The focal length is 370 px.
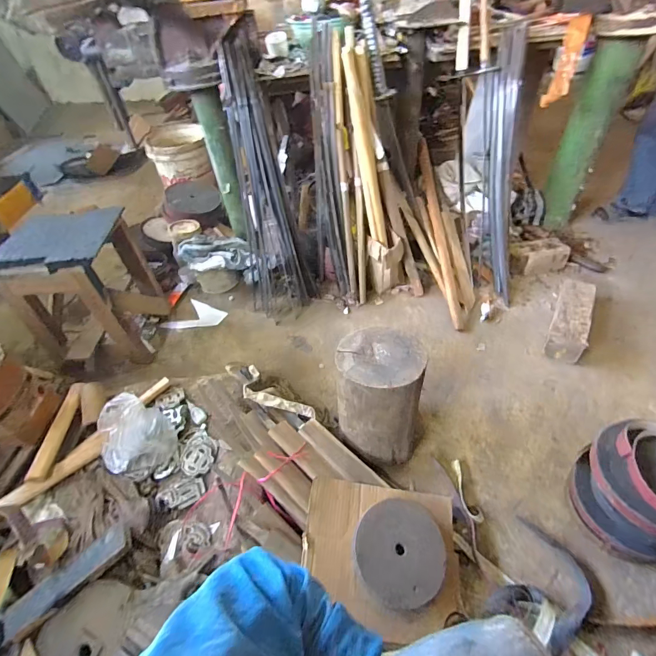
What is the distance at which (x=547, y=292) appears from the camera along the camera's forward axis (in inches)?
54.59

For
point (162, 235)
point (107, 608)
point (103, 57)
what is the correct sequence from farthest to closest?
point (162, 235) > point (103, 57) > point (107, 608)

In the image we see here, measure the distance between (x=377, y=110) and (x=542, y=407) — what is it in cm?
105.6

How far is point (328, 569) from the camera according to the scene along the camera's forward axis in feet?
2.474

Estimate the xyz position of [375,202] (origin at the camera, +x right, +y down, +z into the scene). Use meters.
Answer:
(0.161, -0.427, 1.270)

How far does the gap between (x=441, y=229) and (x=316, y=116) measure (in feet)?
1.978

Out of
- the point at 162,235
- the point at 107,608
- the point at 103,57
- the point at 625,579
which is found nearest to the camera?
the point at 107,608

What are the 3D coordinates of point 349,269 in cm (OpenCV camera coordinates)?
(8.2, -21.9, 139.8)

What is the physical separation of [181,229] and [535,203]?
1.516 meters

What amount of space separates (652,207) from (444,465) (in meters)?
1.560

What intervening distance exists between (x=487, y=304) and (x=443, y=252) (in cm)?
24.5

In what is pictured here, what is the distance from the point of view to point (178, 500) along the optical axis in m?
0.871

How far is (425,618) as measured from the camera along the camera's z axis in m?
0.732

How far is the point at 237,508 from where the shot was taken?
2.624 feet

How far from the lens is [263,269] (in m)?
1.423

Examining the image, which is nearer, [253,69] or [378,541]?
[378,541]

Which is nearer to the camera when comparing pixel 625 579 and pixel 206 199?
pixel 625 579

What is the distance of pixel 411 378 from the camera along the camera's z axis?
79.8 centimetres

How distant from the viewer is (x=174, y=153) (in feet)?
5.930

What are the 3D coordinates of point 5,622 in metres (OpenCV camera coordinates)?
(-0.587, 0.535, 0.680)

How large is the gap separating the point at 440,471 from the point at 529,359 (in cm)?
48.4

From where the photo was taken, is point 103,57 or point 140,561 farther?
point 103,57

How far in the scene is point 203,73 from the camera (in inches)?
44.48
